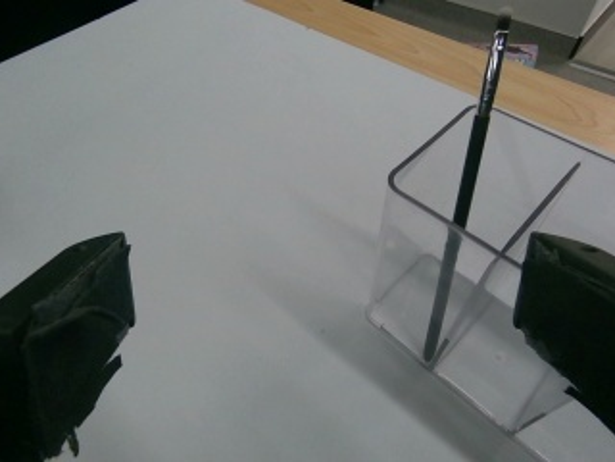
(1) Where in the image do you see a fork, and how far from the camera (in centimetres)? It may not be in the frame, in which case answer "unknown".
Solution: unknown
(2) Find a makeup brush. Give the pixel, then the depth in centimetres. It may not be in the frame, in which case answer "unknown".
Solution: (466, 203), 17.4 centimetres
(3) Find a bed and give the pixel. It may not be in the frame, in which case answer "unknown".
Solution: unknown
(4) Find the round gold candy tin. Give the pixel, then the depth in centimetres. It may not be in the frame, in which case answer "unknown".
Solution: unknown
